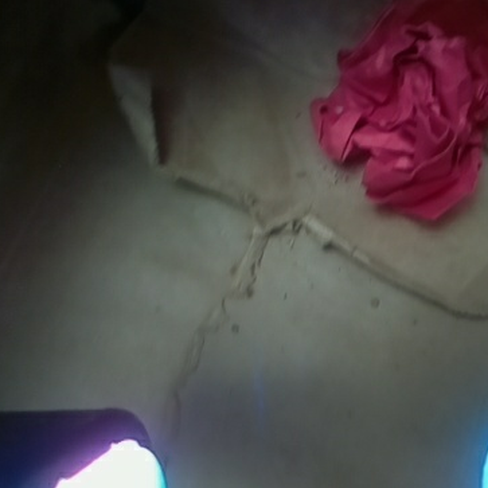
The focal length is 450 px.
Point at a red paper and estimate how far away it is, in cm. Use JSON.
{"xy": [426, 97], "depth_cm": 12.2}
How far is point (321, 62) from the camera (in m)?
0.155
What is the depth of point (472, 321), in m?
0.151
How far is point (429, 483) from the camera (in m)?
0.139
